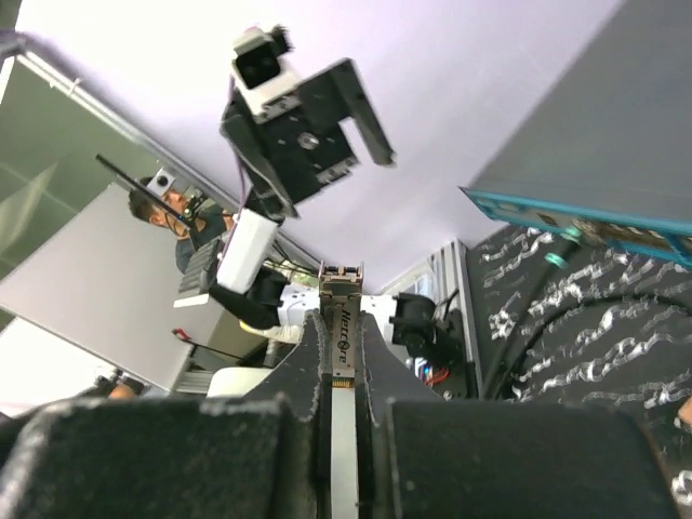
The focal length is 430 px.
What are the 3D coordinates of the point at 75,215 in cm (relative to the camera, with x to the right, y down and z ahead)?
(-174.1, -30.6, 265.3)

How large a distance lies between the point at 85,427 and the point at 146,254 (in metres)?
2.98

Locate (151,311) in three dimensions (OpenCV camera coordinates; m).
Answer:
(-1.222, 0.295, 2.597)

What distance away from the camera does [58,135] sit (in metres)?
2.46

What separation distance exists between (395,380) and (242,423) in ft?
0.16

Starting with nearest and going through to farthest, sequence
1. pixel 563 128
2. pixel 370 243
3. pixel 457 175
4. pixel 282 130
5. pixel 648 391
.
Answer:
pixel 563 128 → pixel 282 130 → pixel 648 391 → pixel 457 175 → pixel 370 243

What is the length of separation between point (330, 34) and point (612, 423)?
0.81 m

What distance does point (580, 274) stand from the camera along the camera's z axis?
2.146 feet

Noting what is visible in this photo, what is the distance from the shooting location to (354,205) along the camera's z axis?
0.95m

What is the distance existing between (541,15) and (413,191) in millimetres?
380

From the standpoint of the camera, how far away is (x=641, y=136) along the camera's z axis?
281 millimetres

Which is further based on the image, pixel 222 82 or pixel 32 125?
pixel 32 125

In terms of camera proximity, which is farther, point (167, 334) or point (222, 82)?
point (167, 334)

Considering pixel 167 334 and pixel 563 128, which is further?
pixel 167 334

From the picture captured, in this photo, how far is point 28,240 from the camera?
2.92 metres

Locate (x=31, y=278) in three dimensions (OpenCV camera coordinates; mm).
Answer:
(-1750, 79, 2301)

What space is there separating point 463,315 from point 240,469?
2.574 feet

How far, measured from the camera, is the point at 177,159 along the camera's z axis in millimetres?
923

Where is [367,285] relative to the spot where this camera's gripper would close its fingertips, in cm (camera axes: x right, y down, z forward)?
(4.5, 3.8, 95.7)

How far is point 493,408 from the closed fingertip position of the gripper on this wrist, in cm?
11.6

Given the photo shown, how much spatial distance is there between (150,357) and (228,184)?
1925 millimetres

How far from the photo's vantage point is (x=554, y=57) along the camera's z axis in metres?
0.70

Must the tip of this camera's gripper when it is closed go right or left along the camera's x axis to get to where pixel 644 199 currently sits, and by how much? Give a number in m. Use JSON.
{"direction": "right", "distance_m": 0.177}

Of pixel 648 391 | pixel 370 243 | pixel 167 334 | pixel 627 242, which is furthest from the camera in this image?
pixel 167 334

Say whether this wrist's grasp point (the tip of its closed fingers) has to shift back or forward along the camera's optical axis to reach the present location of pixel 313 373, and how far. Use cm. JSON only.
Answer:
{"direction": "back", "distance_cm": 5.9}

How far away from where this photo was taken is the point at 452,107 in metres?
0.78

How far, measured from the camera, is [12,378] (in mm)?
2261
